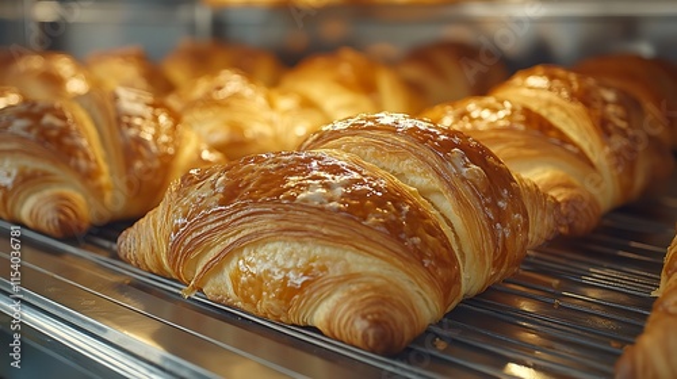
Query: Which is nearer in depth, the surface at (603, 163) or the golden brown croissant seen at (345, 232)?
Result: golden brown croissant seen at (345, 232)
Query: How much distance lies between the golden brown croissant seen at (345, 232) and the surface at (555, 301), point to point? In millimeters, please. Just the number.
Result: 83
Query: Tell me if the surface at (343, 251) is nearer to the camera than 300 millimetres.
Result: no
